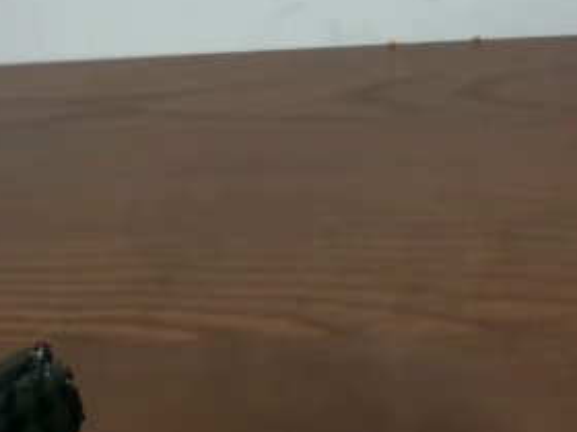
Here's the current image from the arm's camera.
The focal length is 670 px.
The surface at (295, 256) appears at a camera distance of 14.7 inches.
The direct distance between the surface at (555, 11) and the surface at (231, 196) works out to 13.2 inches.
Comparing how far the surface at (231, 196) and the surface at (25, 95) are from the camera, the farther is the surface at (25, 95).
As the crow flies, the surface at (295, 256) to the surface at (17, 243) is 6.6 inches.
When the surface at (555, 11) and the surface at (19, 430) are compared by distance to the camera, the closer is the surface at (19, 430).
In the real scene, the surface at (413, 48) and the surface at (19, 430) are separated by 21.1 inches, point to point.
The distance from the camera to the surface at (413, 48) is 22.8 inches.
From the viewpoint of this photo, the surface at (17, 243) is 16.6 inches away.
